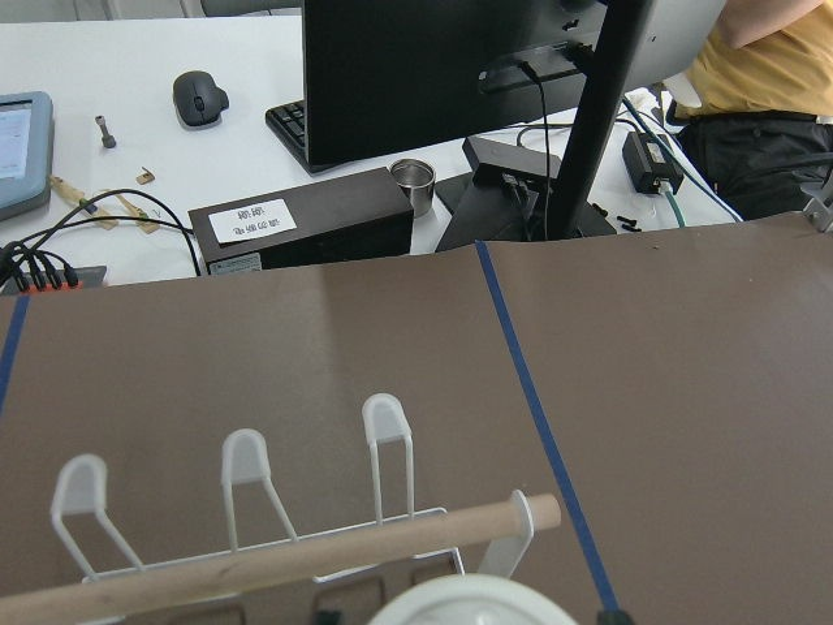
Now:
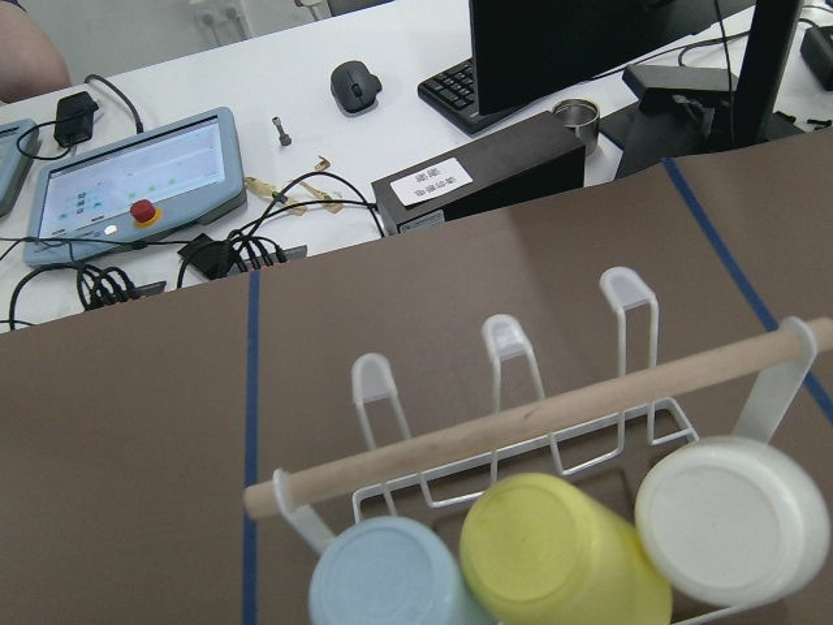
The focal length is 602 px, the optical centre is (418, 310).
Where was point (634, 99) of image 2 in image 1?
[469, 169]
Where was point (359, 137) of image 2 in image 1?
[193, 154]
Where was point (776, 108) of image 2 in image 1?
[592, 201]
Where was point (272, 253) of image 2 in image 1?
[60, 270]
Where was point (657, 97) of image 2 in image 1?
[490, 172]
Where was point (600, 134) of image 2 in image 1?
[435, 197]
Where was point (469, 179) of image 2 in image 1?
[293, 224]
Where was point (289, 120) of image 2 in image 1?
[119, 120]
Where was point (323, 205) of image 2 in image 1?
[137, 222]
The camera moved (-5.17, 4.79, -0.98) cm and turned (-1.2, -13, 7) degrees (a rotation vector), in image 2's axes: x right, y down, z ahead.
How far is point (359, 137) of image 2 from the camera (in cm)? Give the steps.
In image 1: (193, 154)
Lens distortion: small
Corrected for the turn = (193, 154) rotated by (1.2, 13, -7) degrees = (321, 169)
Disparity in x = 321 - 359 = -38 px
Pixels from centre = 321 - 418 = -97 px
Depth = (focal length * move right - pixels from centre * move ahead) / disparity = (602 * (-5.17) - (-97) * (-0.98)) / (-38) = (-3112.34 - 95.06) / (-38) = -3207.4 / (-38) = 84.4 cm
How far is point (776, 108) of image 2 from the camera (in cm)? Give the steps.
In image 1: (592, 201)
Lens distortion: small
Corrected for the turn = (592, 201) rotated by (1.2, 13, -7) degrees = (737, 145)
Disparity in x = 737 - 776 = -39 px
Pixels from centre = 737 - 418 = 319 px
Depth = (focal length * move right - pixels from centre * move ahead) / disparity = (602 * (-5.17) - 319 * (-0.98)) / (-39) = (-3112.34 - (-312.62)) / (-39) = -2799.72 / (-39) = 71.8 cm
